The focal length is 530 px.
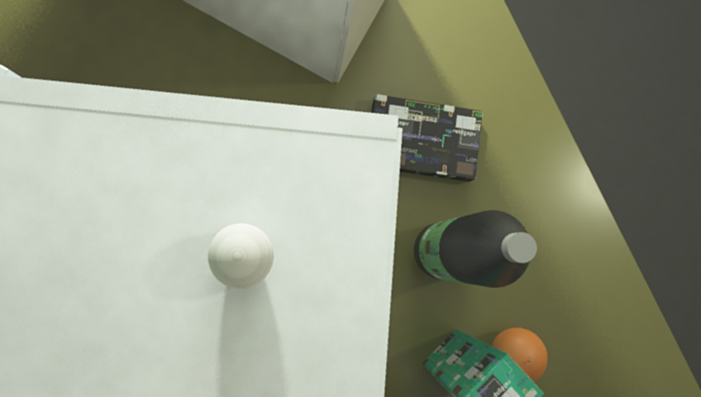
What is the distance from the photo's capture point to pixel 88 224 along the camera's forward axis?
342 millimetres

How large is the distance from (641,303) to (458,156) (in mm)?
382

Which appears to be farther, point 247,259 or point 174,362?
point 174,362

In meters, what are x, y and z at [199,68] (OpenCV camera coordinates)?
(-0.235, -0.203, 0.833)

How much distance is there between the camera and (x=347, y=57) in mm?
793

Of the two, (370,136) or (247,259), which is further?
(370,136)

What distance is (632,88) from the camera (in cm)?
165.5

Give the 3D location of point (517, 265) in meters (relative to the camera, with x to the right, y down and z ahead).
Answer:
(0.176, 0.071, 0.562)

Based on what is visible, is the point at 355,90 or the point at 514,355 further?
the point at 355,90

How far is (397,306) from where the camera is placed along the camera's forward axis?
2.692ft

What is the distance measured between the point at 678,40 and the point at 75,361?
1910 millimetres

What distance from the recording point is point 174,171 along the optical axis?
1.150 ft

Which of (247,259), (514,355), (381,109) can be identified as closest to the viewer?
(247,259)

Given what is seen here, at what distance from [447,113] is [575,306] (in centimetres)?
36.6

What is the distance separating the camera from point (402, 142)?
2.678 feet

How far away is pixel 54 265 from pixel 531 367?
641 millimetres

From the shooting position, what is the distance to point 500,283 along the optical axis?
591mm

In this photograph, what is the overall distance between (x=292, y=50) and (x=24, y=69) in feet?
1.33

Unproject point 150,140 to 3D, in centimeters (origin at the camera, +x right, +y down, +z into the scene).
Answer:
(-13.1, -3.8, 35.1)

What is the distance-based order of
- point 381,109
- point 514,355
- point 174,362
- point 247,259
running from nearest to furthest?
point 247,259
point 174,362
point 514,355
point 381,109

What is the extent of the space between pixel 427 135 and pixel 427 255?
7.67 inches

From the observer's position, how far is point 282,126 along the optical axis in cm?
36.0

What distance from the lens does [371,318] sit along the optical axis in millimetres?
352
